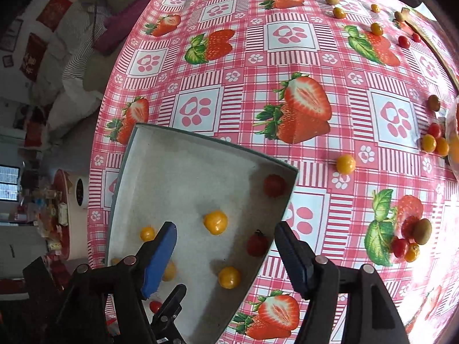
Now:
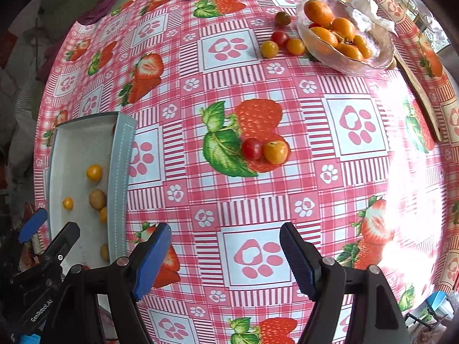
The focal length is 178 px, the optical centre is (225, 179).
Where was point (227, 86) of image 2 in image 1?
[396, 173]
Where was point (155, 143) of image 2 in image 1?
[317, 213]
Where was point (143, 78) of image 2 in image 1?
[301, 111]
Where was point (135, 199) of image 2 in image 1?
[272, 266]
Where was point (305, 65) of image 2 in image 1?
[442, 167]
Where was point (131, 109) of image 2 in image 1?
[285, 152]
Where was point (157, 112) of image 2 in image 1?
[325, 173]
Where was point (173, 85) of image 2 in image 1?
[347, 145]
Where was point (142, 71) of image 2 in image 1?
[299, 99]
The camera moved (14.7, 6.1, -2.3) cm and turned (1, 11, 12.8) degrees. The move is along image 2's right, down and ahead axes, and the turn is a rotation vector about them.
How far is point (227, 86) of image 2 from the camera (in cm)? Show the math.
Same point in image 1: (396, 173)
Lens distortion: too large to triangulate
Depth ≈ 17.6 cm
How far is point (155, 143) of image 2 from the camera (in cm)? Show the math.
Same point in image 1: (317, 213)
Lens distortion: too large to triangulate
Depth ≈ 19.4 cm
